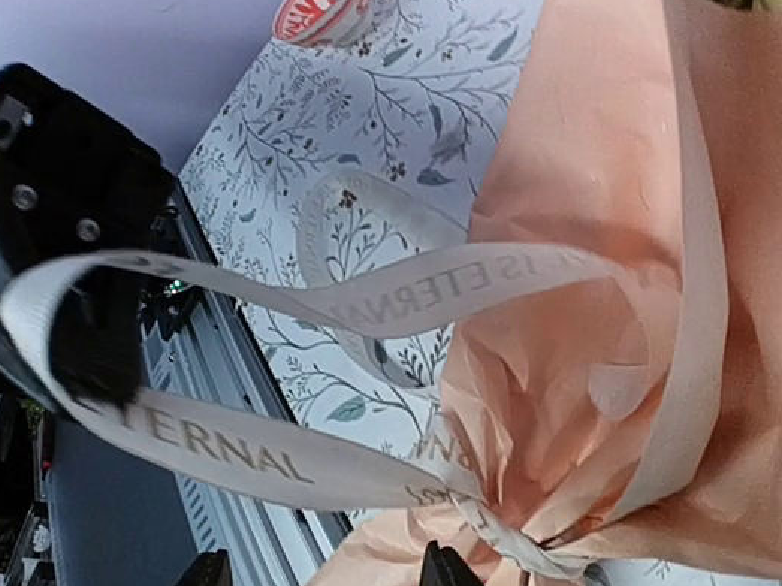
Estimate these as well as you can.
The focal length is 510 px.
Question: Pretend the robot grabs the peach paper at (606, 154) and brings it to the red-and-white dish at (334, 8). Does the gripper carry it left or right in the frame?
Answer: Left

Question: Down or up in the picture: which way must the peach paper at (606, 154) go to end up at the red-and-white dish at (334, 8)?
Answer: Up

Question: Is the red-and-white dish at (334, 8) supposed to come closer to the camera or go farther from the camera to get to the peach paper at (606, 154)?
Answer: Closer

